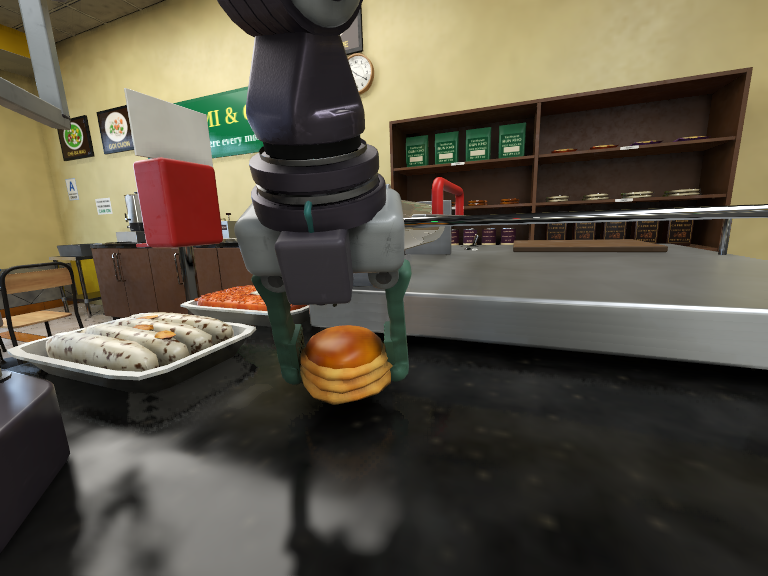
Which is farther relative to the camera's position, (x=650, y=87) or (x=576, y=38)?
(x=576, y=38)

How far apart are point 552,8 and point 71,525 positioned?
3176 mm

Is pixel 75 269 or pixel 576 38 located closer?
pixel 576 38

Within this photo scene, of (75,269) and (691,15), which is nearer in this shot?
(691,15)

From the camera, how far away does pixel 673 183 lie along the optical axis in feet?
7.15

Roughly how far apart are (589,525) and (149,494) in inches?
8.24

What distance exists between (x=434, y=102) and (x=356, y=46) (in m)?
0.82

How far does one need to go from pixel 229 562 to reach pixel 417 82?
308.8 centimetres

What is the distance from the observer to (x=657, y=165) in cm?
219.2

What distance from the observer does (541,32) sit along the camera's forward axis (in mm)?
2305

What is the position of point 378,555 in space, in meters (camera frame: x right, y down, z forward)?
(-0.002, 0.108, 0.134)

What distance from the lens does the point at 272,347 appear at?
1.203ft

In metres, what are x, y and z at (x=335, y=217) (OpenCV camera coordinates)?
(-0.022, -0.032, 0.152)

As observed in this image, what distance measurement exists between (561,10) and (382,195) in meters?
3.01

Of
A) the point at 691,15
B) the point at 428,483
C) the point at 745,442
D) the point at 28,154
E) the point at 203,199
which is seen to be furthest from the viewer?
the point at 28,154

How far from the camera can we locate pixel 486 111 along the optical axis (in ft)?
7.28

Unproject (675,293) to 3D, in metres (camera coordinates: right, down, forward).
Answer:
(0.260, 0.005, 0.297)

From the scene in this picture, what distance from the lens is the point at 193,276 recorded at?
3.386 feet

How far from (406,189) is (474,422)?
2755 mm

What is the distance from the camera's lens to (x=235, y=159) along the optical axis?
3437 millimetres

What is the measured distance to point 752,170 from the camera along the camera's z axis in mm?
2056

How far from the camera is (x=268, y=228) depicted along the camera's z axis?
166mm

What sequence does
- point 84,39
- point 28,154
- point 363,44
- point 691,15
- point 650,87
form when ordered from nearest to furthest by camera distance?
point 650,87, point 691,15, point 363,44, point 84,39, point 28,154
